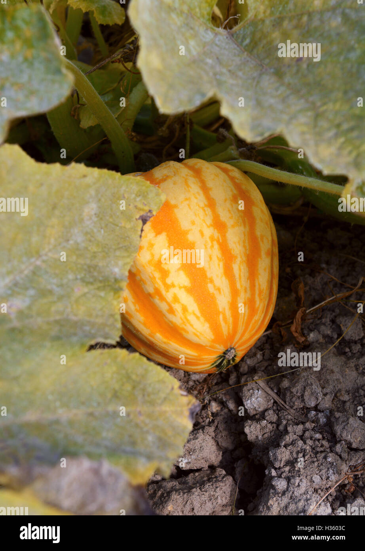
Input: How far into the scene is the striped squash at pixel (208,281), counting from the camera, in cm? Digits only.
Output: 50.1
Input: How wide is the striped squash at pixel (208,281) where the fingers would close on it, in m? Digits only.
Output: 0.096
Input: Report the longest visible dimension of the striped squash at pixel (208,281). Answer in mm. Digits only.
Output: 140
